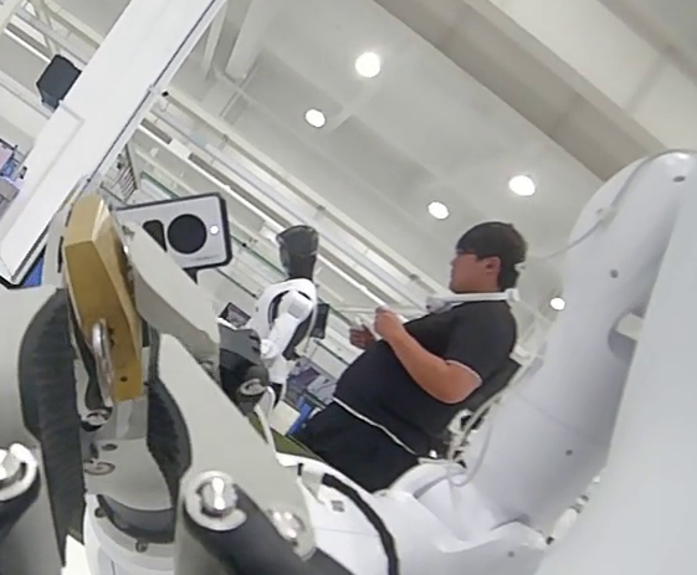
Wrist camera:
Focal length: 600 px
Query: From this vantage point, how far off is the padlock located at (100, 288)?
Result: 12.0 cm.
Query: From this vantage point, how far off is the spot at (114, 520)?
Result: 24.0 cm.
Query: From this vantage point, how far off is the spot at (610, 558)?
Result: 25.4 cm.
Query: From this vantage point, how far off is the spot at (106, 357)?
Result: 12.6 cm.
Query: From this vantage point, how far off is the spot at (234, 153)?
Result: 635.5 cm.
Query: From this vantage point, how far off is the spot at (241, 535)?
Result: 7.8 cm.
